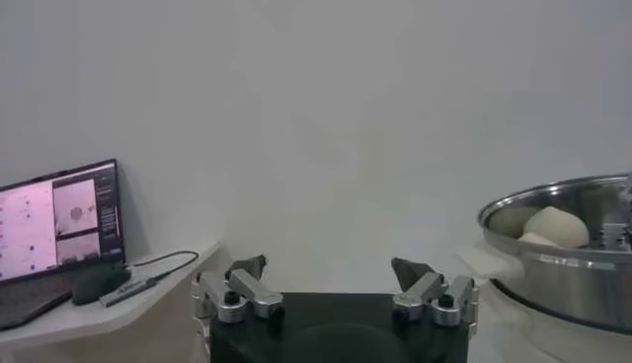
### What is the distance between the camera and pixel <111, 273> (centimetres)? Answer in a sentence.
Along the camera's viewing axis, pixel <111, 273> is 57.4 centimetres out.

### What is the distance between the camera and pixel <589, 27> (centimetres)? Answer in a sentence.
Along the camera's viewing axis, pixel <589, 27> is 62.2 centimetres out.

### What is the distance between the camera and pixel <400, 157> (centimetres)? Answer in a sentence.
Along the camera's viewing axis, pixel <400, 157> is 71.5 centimetres out.

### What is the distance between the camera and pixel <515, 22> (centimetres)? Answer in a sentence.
Along the camera's viewing axis, pixel <515, 22> is 64.3 centimetres out.

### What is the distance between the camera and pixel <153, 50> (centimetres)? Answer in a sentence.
Along the camera's viewing axis, pixel <153, 50> is 77.0 centimetres out.

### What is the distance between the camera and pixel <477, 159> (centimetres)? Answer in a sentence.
Along the camera's viewing axis, pixel <477, 159> is 69.0 centimetres out.

